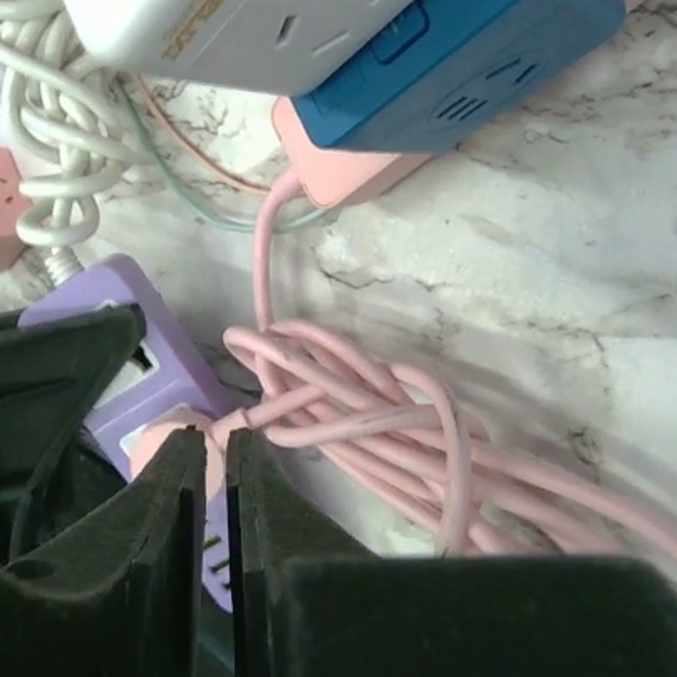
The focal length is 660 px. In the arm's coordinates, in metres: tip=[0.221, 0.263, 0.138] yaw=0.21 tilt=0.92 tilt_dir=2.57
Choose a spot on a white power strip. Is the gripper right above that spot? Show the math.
White power strip: pixel (262, 20)
Spot straight below the gripper: (463, 340)
Error right in the picture ≈ 0.020 m (as if seen from straight overhead; perspective puts the point's pixel left of the landing spot)
Error up in the picture ≈ 0.083 m
Picture right, in the arm's axes = (cos(yaw), sin(yaw)) = (cos(0.21), sin(0.21)) = (0.978, 0.208)
Picture up, in the arm's axes = (-sin(yaw), cos(yaw)) = (-0.208, 0.978)
Move = error right × picture right + error up × picture up = 0.020 × (0.978, 0.208) + 0.083 × (-0.208, 0.978) = (0.002, 0.085) m
New position = tip + move = (0.221, 0.263) + (0.002, 0.085) = (0.223, 0.348) m
Distance to move = √(0.002² + 0.085²) = 0.085 m
Lined up (within 0.02 m)? 0.085 ≥ 0.02, so no
